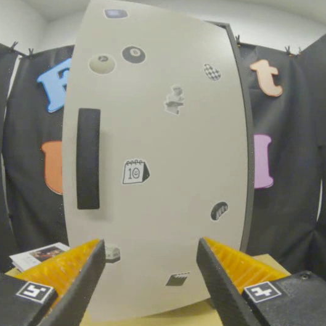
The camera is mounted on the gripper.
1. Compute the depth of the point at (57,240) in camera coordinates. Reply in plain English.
It's roughly 35.9 in from the lens.
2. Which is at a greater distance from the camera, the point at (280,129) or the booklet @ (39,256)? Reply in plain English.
The point at (280,129).
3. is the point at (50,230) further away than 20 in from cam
Yes
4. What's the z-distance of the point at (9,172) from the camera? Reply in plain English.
33.9 in.
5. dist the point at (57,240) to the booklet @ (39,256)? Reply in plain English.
~12.7 in
